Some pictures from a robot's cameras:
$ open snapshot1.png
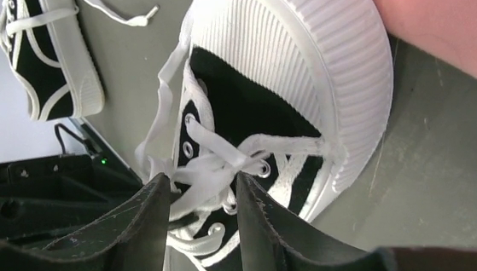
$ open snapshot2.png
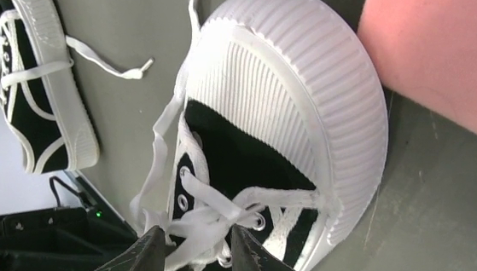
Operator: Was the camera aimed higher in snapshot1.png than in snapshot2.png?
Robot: No
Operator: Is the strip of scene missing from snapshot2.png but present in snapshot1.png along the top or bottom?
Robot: Bottom
